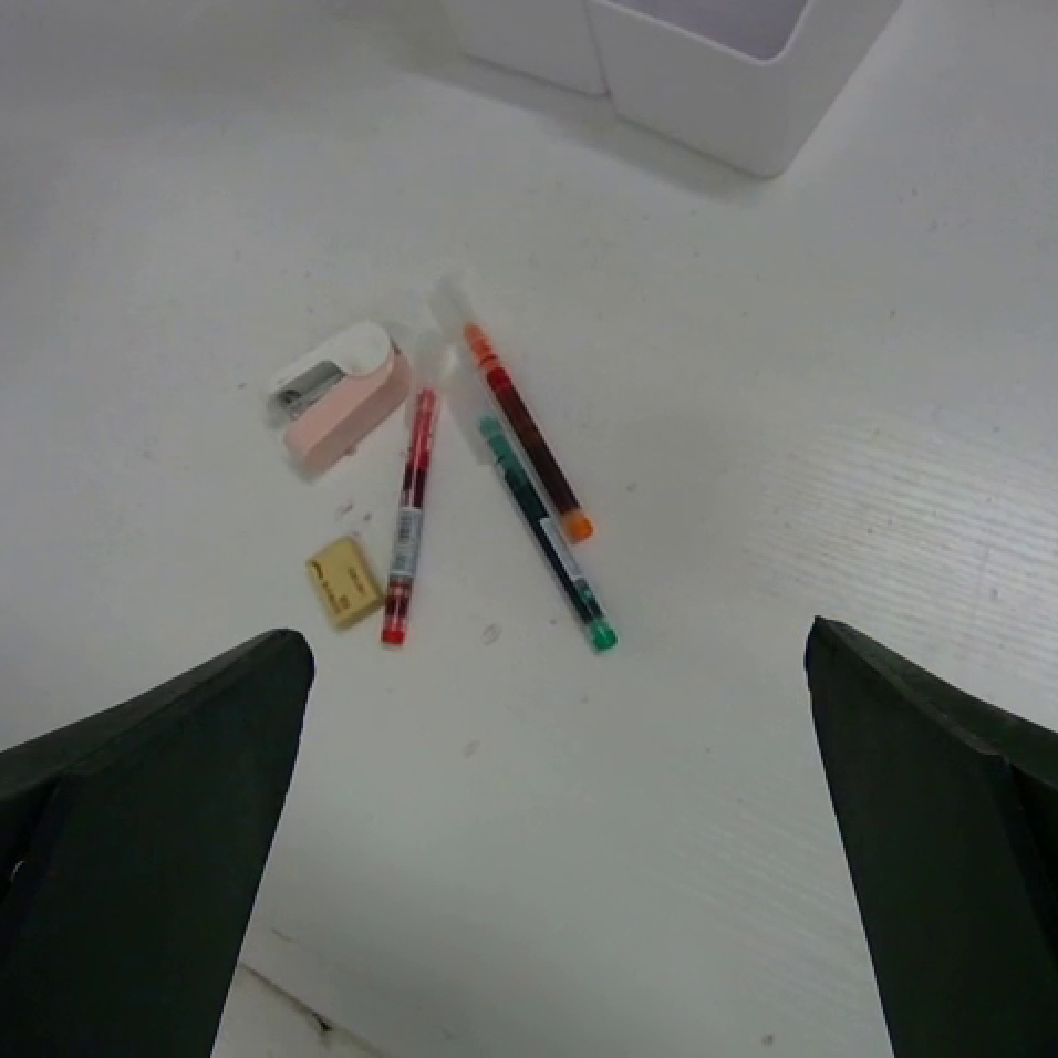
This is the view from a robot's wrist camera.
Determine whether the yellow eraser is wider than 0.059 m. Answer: No.
